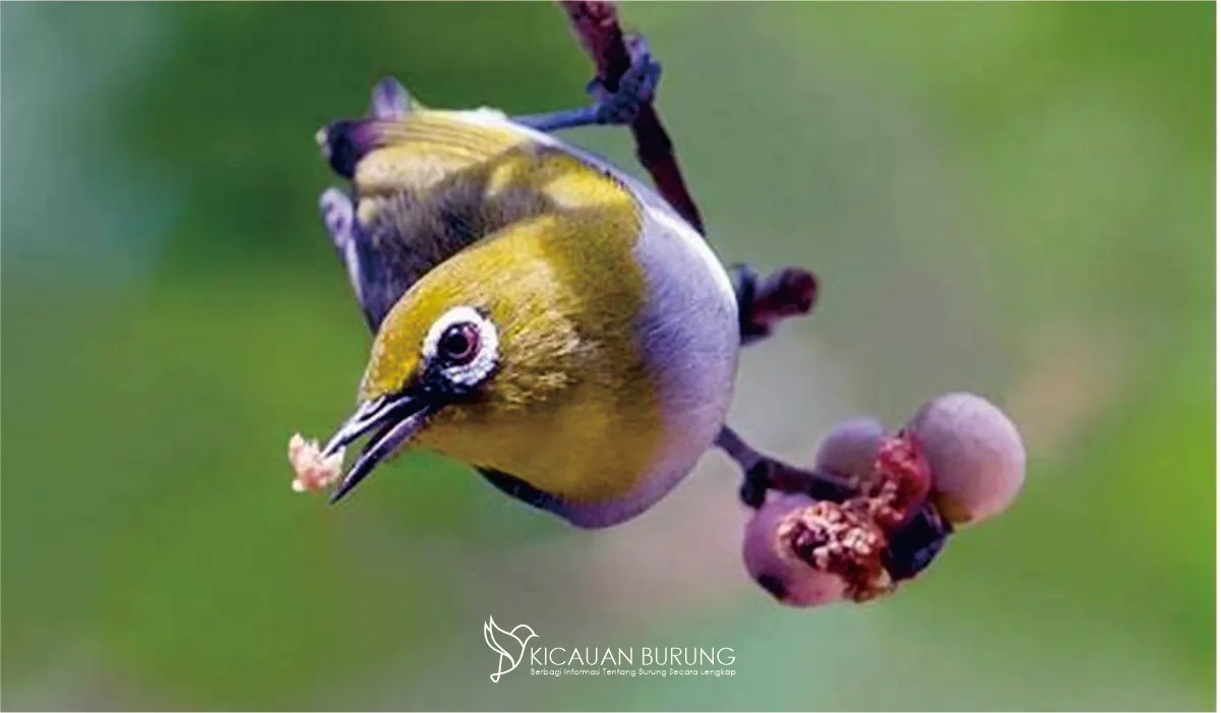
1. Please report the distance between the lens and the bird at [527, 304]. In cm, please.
Around 19.7 cm
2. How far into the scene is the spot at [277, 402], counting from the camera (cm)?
Around 20.9 cm
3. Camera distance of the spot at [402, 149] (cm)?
Around 20.7 cm
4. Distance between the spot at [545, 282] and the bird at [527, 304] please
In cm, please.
Around 0.3 cm
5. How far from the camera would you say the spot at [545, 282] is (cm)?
Around 19.8 cm
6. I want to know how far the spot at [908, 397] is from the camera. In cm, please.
Around 20.7 cm
